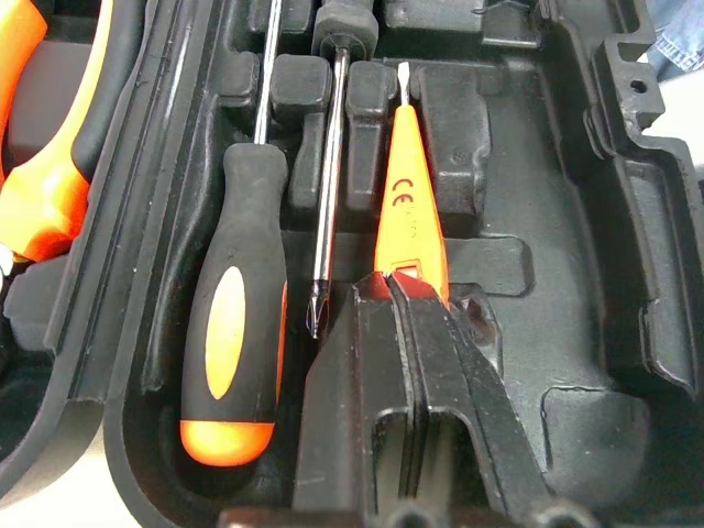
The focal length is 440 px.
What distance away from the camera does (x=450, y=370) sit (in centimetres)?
6.3

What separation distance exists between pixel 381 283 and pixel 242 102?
0.258 ft

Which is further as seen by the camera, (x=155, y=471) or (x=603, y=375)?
(x=603, y=375)

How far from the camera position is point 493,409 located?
0.06 m

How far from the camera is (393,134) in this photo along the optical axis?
126mm

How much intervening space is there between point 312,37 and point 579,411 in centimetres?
13.7

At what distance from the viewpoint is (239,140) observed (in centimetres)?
13.3

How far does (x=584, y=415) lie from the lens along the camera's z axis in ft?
0.37

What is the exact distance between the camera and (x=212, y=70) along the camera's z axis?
0.431ft

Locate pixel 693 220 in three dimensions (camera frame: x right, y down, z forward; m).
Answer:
(0.089, -0.012, 0.111)

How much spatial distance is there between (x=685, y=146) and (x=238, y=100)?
0.13 meters

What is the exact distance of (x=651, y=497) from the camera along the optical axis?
0.10 meters

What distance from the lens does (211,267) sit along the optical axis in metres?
0.11

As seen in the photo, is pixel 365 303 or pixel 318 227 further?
pixel 318 227

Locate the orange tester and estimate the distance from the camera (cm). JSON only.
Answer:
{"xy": [410, 198], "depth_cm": 11.2}

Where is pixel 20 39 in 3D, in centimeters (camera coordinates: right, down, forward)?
(-10.4, -7.1, 13.4)

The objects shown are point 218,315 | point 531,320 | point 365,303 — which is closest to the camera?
point 365,303

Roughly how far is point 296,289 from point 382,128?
54 millimetres
